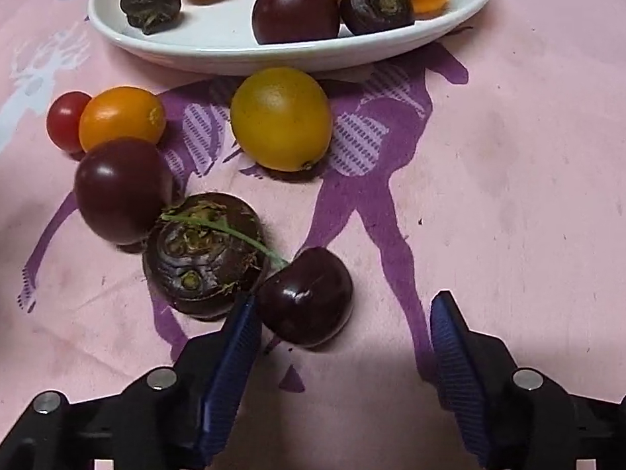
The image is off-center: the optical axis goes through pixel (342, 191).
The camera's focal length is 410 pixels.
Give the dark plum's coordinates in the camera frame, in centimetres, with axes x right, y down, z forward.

(-7.4, -0.3, 11.9)

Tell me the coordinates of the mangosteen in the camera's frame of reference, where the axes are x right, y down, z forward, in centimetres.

(-4.1, 1.9, 11.3)

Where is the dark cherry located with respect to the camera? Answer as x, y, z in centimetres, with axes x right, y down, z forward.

(-1.1, 2.9, 10.6)

